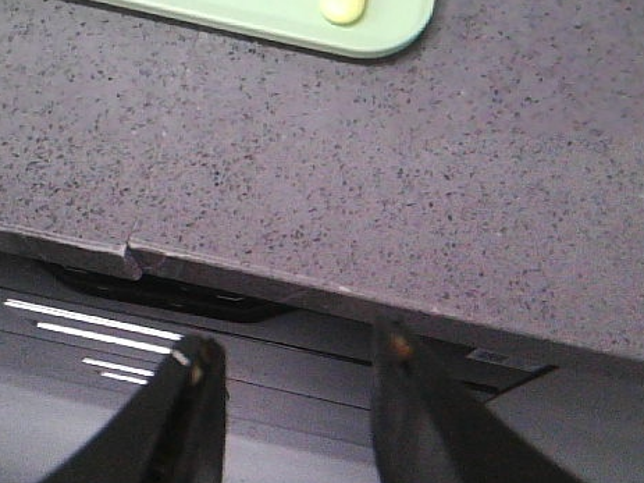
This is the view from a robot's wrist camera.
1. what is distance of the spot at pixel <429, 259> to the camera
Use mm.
Around 303 millimeters
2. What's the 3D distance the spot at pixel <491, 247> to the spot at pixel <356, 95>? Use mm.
Around 95 millimeters
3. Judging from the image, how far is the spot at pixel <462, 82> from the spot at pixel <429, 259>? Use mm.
Around 93 millimeters
